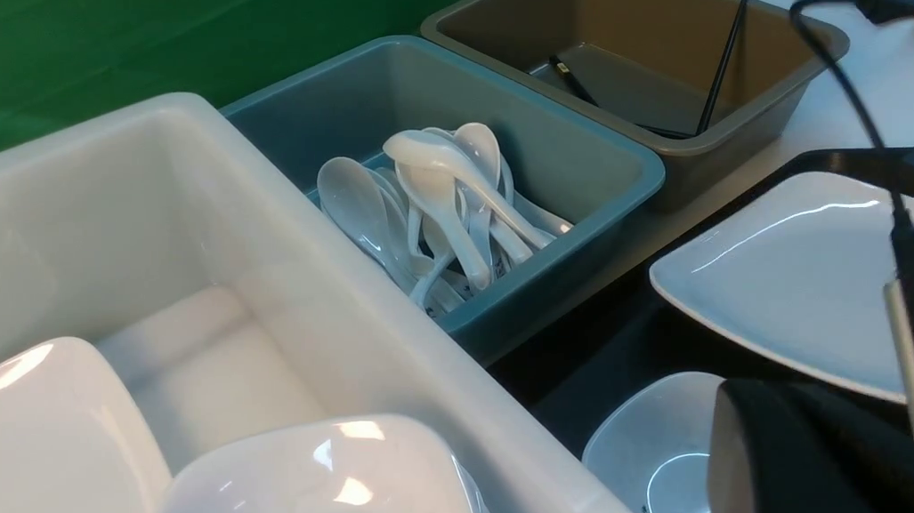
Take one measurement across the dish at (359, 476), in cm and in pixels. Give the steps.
True size ≈ 11.5 cm
Opposite edges: (178, 475), (467, 475)
Size in pixels = 467 − 178 = 289 px
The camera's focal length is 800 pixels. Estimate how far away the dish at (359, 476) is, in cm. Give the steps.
Distance from the camera = focal length × true size / size in pixels = 800 × 11.5 / 289 = 31.8 cm
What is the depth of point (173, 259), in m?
0.582
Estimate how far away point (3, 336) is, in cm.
53.0
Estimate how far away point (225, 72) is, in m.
0.638
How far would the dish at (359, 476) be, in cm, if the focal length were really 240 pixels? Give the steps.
Distance from the camera = focal length × true size / size in pixels = 240 × 11.5 / 289 = 9.6 cm
